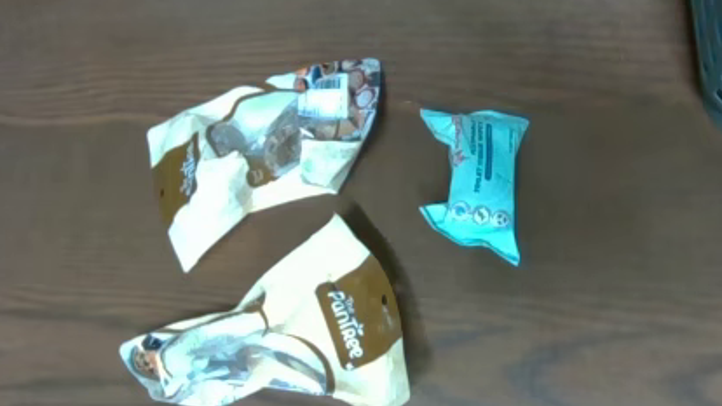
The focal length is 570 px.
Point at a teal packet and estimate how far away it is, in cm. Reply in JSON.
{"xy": [475, 218], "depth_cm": 40.4}
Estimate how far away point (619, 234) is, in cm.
42.6
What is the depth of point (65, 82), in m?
0.566
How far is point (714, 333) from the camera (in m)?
0.397
